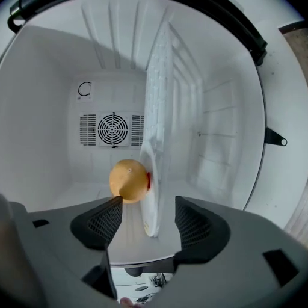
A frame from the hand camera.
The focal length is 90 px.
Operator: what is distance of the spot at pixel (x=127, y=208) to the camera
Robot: roughly 0.179 m
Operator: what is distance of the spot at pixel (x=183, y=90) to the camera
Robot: roughly 0.241 m
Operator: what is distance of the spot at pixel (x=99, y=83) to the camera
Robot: roughly 0.189 m
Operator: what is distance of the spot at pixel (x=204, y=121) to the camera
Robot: roughly 0.230 m
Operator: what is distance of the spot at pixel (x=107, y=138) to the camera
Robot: roughly 0.226 m
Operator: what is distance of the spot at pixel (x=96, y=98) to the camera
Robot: roughly 0.198 m
